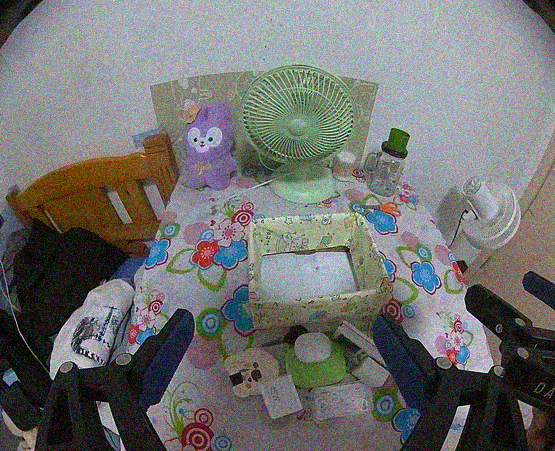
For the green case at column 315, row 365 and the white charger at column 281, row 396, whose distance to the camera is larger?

The green case.

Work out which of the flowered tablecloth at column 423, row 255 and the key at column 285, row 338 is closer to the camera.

The key.

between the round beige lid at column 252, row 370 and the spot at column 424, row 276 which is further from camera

The spot at column 424, row 276.

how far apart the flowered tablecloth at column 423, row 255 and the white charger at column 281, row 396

About 43.0 cm.

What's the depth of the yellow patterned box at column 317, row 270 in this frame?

About 42.3 cm.

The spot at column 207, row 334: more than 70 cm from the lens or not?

Nope.

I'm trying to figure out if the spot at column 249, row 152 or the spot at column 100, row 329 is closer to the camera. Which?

The spot at column 100, row 329.

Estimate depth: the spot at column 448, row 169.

About 70.4 cm.

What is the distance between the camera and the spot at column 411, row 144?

About 64.0 cm.

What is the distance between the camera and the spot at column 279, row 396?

About 24.8 cm.

